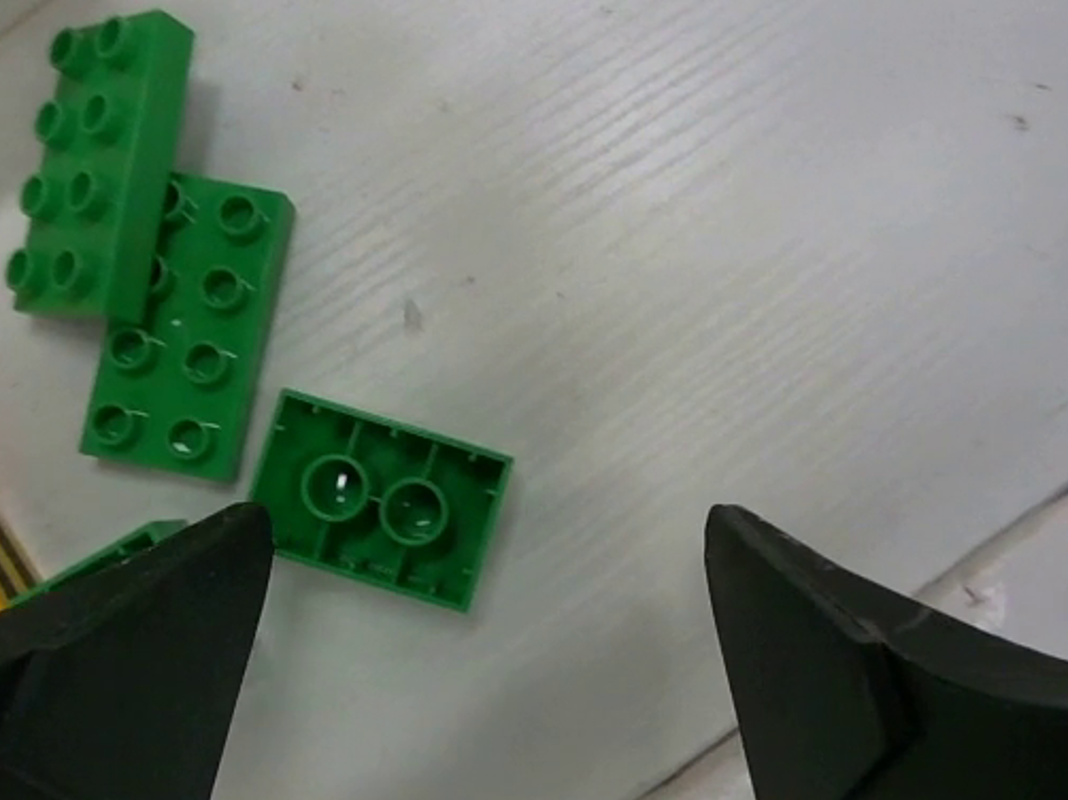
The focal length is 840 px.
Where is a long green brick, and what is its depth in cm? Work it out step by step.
Pixel: (107, 128)
Endpoints: (70, 316), (127, 17)
Span in pixels = sqrt((127 - 70)**2 + (316 - 17)**2) = 304 px
True span ~ 6.1 cm
Distance = focal length * true span / span in pixels = 840 * 6.1 / 304 = 16.9 cm
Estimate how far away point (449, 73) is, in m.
0.191
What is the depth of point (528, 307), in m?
0.188
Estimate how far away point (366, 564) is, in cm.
16.4
